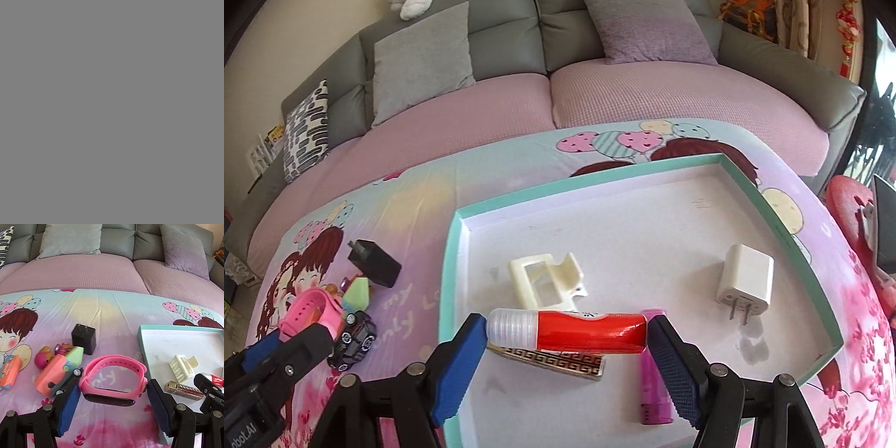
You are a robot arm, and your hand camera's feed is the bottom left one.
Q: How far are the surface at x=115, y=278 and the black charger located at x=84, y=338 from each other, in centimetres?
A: Looks like 36.2 cm.
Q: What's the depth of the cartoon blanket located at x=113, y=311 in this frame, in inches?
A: About 13.3 in.
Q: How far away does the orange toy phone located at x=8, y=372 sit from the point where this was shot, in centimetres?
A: It's roughly 18.3 cm from the lens.
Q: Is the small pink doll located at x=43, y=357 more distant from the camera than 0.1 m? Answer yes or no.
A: yes
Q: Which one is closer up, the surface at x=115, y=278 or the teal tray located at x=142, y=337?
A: It's the teal tray located at x=142, y=337.
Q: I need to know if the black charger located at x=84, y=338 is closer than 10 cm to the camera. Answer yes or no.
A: no
